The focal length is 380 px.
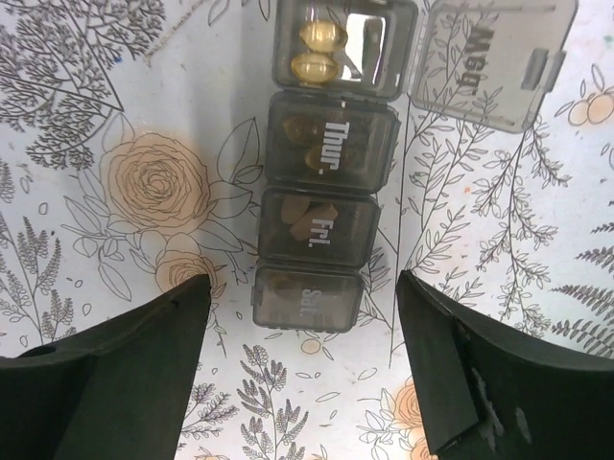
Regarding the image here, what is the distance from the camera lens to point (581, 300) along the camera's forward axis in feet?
0.562

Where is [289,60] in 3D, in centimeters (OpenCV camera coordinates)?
(-0.6, -5.6, 12.1)

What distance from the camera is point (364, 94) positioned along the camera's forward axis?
0.128 meters

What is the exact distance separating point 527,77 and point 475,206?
0.246 feet

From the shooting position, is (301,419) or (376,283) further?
(301,419)

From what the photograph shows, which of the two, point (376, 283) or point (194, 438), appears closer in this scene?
point (376, 283)

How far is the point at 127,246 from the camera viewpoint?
0.499 ft

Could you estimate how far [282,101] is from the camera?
11.6cm

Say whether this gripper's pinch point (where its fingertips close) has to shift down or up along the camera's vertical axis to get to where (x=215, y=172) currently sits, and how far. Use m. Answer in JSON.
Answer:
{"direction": "up", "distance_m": 0.042}

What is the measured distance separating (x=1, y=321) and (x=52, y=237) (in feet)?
0.175

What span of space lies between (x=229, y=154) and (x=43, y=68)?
2.59 inches

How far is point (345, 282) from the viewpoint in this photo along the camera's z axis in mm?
136

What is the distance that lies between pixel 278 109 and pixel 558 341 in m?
0.173

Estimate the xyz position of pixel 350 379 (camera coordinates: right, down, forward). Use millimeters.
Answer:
(22, 72, 187)

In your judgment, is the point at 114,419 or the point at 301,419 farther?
the point at 301,419

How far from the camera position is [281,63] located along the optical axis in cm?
12.5

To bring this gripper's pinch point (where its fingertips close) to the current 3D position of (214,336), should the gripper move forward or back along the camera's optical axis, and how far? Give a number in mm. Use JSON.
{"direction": "forward", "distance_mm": 24}

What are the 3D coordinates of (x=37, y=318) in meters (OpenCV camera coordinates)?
(-0.120, 0.038, 0.166)

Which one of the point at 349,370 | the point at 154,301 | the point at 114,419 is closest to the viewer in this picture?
the point at 114,419

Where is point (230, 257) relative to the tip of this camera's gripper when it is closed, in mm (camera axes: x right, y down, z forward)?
(-30, -10, 6)

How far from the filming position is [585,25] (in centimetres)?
12.3

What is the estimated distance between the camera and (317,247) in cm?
13.0

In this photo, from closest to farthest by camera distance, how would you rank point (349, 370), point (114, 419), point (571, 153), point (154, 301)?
point (114, 419) < point (154, 301) < point (571, 153) < point (349, 370)

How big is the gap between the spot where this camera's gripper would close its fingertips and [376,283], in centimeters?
3.5

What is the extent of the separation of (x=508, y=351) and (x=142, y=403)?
0.082 metres

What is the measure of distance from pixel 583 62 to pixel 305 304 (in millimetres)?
128

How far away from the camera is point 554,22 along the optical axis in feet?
0.244
